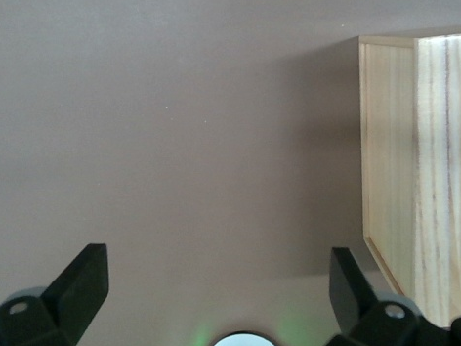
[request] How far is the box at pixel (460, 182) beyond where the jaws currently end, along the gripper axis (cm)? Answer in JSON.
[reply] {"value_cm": 24.1}
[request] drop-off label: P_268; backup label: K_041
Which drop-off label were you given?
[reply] The drop-off label is P_268.
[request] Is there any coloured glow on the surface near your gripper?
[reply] Yes, there is a faint green glow on the surface near the bottom of the view, between the gripper fingers.
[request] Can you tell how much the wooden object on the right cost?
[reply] No, the photo doesn't show what the wooden object cost.
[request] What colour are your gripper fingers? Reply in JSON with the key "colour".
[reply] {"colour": "black"}
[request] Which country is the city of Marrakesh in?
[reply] Morocco
